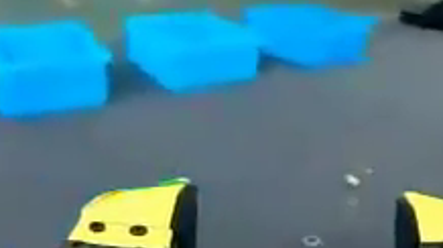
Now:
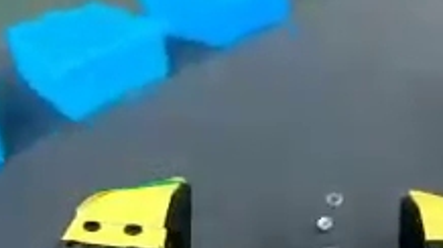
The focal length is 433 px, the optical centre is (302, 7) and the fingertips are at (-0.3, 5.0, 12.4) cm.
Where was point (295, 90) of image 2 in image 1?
[360, 105]
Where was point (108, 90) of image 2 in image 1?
[203, 77]
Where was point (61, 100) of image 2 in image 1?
[160, 75]
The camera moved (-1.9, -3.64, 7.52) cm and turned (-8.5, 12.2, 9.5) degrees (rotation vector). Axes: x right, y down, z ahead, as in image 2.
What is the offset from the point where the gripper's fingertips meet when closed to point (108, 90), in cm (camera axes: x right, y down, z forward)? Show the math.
Match in image 1: (203, 77)
Lens distortion: too large to triangulate
Depth by eye ≈ 33.8 cm
Right of the camera ≈ -16.5 cm
Down from the camera ≈ 7.1 cm
From the fingertips = (right, down, depth) - fingertips = (-16.5, 7.1, 33.8) - (-0.3, 5.0, 12.4) = (-16.2, 2.1, 21.4) cm
If I closed now, would that point be between the fingertips? no
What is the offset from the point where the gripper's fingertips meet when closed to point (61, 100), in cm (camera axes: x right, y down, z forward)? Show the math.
Match in image 1: (160, 75)
Lens distortion: too large to triangulate
Depth by eye ≈ 30.7 cm
Right of the camera ≈ -19.5 cm
Down from the camera ≈ 7.6 cm
From the fingertips = (right, down, depth) - fingertips = (-19.5, 7.6, 30.7) - (-0.3, 5.0, 12.4) = (-19.2, 2.6, 18.3) cm
If I closed now, would that point be between the fingertips? no
